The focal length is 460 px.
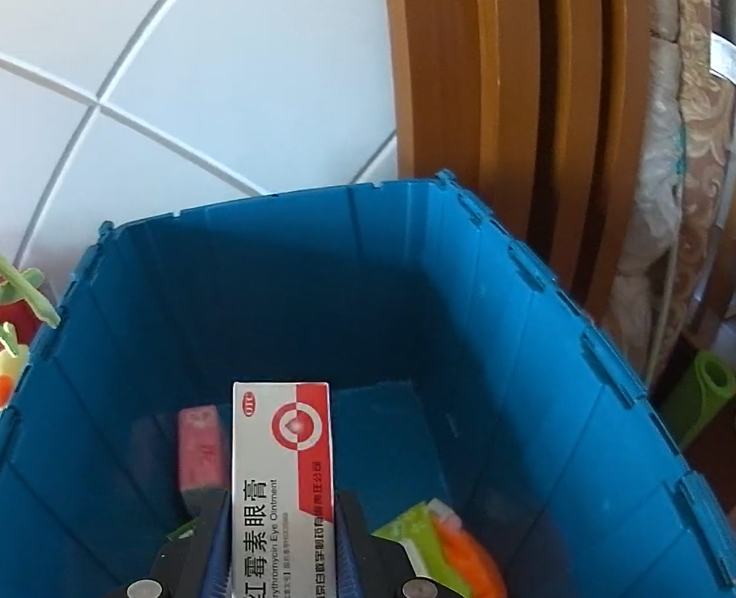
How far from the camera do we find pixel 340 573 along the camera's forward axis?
0.299ft

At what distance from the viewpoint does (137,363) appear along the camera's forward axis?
25.0 cm

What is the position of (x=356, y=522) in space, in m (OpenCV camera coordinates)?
(-0.001, 0.049, 0.092)

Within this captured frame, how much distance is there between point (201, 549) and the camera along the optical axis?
7.8cm

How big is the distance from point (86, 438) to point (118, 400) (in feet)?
0.14

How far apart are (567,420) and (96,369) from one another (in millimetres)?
230

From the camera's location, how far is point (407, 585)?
0.233 feet

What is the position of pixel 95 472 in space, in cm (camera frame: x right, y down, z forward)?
(-13.0, 8.1, 17.8)

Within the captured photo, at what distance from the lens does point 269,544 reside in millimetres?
95

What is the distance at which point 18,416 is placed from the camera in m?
0.13

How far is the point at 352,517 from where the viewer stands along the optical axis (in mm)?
94

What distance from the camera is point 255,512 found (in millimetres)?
98

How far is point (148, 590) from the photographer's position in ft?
0.20

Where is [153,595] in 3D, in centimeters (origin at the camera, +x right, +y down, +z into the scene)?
(-3.6, 5.0, 5.9)
